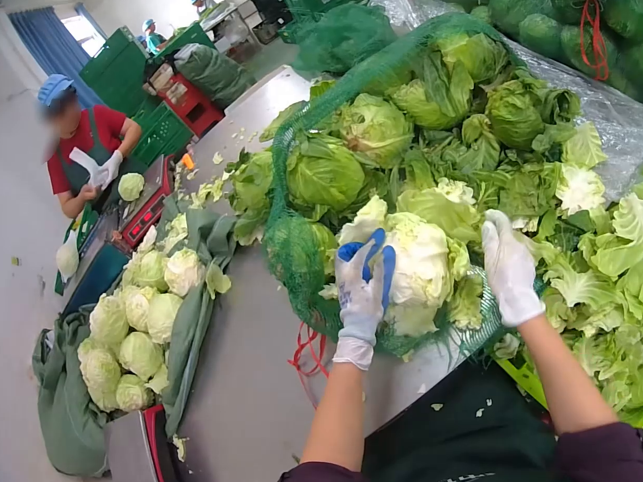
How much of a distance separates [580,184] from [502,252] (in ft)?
0.922

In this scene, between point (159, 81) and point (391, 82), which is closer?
point (391, 82)

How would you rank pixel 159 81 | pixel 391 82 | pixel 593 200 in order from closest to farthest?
1. pixel 593 200
2. pixel 391 82
3. pixel 159 81

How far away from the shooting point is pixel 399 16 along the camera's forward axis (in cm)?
105.8

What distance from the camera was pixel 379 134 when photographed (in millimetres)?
609

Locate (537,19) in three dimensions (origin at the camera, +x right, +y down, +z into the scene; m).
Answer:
(0.530, -0.608, 0.556)

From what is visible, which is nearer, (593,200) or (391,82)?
(593,200)

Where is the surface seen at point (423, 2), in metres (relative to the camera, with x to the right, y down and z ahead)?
(0.334, -0.951, 0.964)

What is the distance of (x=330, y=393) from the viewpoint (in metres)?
0.392

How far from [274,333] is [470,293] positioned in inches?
20.10

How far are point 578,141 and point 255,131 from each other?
3.226 feet

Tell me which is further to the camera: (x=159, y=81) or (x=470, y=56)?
(x=159, y=81)

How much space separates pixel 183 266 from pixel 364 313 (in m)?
0.530

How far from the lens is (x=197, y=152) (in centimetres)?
124.0

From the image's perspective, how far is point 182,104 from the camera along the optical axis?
2.689 m

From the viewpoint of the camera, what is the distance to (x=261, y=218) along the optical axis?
68.8 cm

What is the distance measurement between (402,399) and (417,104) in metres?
0.564

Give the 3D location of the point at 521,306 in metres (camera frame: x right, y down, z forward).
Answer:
(0.240, 0.084, 0.331)

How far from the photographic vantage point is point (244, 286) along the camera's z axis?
80.3cm

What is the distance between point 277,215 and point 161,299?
0.415m

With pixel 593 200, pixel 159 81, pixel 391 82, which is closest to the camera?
pixel 593 200

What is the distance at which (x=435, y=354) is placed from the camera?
1.550ft

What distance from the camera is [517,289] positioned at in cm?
33.6
